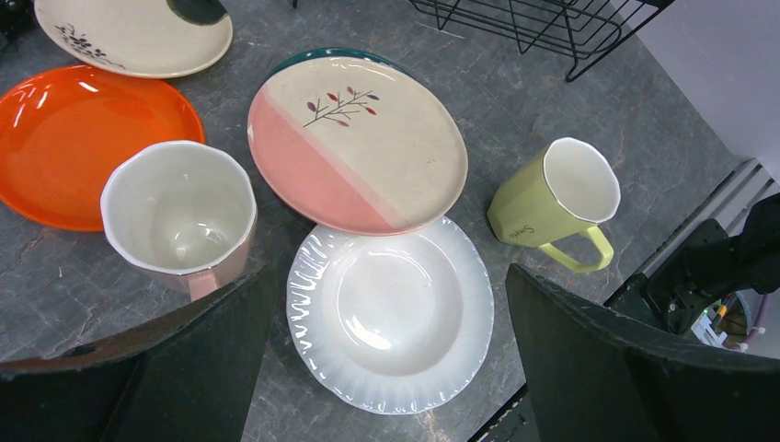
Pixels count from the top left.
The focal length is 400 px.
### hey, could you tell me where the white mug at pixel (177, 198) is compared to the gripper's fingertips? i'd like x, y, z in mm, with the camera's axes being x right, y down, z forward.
-155, -36, 133

